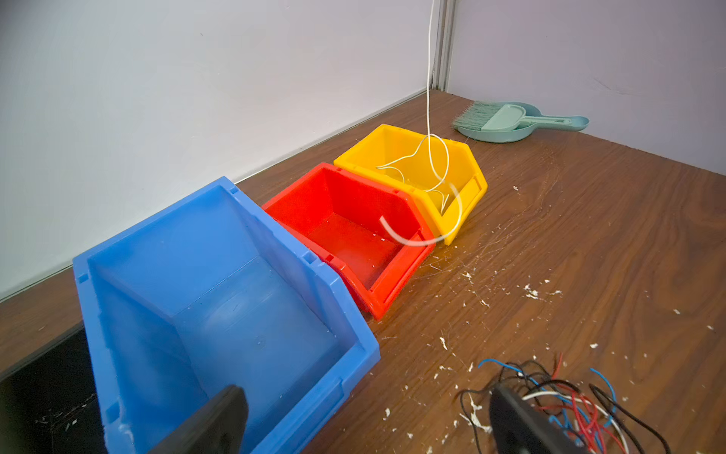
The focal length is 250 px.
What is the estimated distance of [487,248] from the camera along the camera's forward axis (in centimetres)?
33.4

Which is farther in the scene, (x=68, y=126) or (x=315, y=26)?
(x=315, y=26)

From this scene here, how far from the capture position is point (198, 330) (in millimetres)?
298

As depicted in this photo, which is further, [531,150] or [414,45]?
[414,45]

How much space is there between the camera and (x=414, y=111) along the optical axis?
0.623 m

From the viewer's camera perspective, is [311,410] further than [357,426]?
No

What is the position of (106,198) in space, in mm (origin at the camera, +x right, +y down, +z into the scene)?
(-420, -76, 416)

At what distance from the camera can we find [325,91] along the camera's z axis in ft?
1.801

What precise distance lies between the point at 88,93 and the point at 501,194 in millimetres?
604

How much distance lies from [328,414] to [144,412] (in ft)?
0.407

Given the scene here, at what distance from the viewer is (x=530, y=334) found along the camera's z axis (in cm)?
26.1

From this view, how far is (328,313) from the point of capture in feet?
0.795

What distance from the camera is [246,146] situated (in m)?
0.512

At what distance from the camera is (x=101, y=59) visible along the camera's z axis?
33.7cm

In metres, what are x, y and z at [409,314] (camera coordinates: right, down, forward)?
(0.052, 0.071, 0.287)

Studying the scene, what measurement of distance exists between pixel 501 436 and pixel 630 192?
48.0 centimetres

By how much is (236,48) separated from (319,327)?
1.447ft
